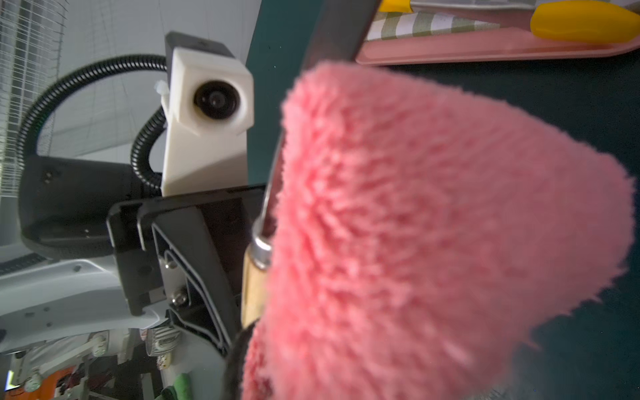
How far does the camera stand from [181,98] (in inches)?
4.01

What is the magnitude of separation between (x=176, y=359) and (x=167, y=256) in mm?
855

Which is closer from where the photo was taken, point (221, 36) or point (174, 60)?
point (174, 60)

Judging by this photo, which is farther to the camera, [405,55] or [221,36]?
[221,36]

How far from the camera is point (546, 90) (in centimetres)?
20.5

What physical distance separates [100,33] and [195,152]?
0.604 metres

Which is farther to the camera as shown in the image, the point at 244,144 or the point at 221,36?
the point at 221,36

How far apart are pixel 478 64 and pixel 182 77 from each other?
28.4 cm

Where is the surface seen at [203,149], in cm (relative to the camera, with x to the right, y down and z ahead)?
(-7.0, -2.5, 12.9)

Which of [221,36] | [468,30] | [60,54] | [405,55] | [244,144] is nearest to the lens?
[244,144]

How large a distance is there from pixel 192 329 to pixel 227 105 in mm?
115

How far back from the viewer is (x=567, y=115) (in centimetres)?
19.4

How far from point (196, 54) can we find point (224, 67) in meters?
0.013

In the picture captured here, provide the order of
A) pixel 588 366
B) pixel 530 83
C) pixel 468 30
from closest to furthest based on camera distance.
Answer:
pixel 588 366 → pixel 530 83 → pixel 468 30

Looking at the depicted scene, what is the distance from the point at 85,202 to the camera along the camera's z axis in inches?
5.83

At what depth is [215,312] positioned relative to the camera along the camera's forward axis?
10.0 centimetres

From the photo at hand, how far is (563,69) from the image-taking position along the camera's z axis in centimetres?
19.9

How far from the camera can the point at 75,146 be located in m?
0.502

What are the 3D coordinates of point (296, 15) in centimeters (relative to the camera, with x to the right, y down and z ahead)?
(-6.4, -36.8, 49.2)

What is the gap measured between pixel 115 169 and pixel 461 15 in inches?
13.21

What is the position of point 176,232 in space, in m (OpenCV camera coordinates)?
(-0.077, 0.017, 0.115)

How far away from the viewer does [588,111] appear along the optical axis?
18.6 centimetres

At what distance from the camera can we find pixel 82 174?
0.482ft
